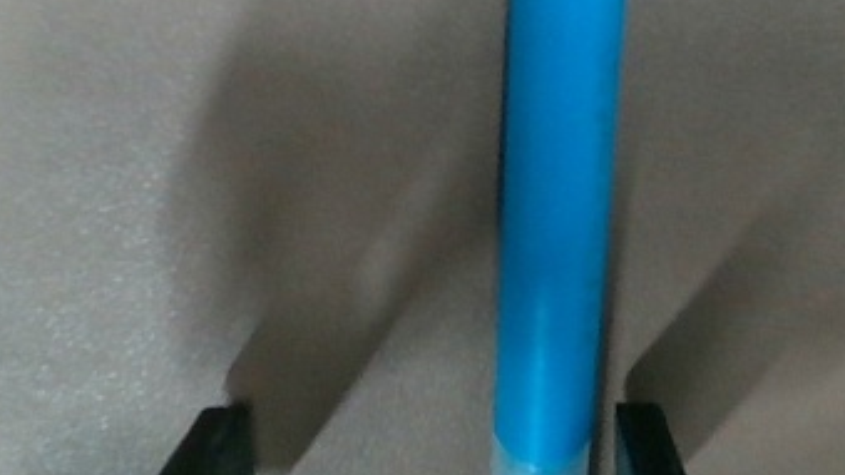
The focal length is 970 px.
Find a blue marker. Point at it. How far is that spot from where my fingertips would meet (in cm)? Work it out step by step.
Where the fingertips would meet: pixel (432, 446), depth ≈ 16.4 cm
Blue marker: pixel (560, 217), depth ≈ 13.4 cm
Forward = object depth - fingertip depth = 13.4 - 16.4 = -3.0 cm
Right of the fingertips ≈ 2.0 cm
Down from the fingertips ≈ -4.3 cm
Straight-line distance = √(forward² + right² + down²) = √((-3.0)² + 2.0² + (-4.3)²) = 5.6 cm
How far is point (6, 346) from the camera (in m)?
0.152
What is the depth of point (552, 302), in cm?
13.8
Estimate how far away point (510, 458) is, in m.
0.148
